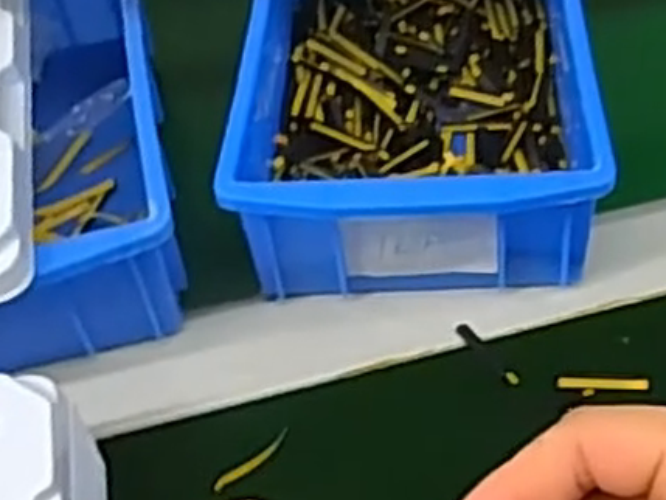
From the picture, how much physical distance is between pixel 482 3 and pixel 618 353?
0.193m

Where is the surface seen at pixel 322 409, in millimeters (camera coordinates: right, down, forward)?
(-3, 54, 379)

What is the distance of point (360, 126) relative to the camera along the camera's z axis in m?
0.449

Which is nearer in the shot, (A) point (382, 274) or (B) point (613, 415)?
(B) point (613, 415)

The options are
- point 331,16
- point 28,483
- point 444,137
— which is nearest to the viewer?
point 28,483

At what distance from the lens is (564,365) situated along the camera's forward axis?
37.6 cm

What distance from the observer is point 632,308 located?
39.2 cm

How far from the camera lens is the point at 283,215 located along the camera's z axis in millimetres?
364

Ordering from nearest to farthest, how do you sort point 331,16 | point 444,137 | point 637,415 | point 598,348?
point 637,415
point 598,348
point 444,137
point 331,16

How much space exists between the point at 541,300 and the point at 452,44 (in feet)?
0.465

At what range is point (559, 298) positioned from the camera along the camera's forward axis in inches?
15.55

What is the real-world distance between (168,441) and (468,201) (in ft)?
0.419

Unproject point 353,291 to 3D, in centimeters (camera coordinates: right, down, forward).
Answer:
(0.8, 1.5, 40.3)

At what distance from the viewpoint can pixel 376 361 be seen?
388 millimetres

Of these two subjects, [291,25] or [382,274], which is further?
[291,25]

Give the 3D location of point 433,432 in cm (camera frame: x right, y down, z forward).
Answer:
(3.5, 6.1, 36.4)

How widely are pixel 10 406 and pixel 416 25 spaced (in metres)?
0.247

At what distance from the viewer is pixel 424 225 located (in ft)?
1.242

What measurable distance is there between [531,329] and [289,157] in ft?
0.402

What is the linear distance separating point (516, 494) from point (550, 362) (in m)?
0.133

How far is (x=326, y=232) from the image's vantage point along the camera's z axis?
1.232 ft

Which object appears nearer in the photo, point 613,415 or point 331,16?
point 613,415

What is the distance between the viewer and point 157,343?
15.71 inches
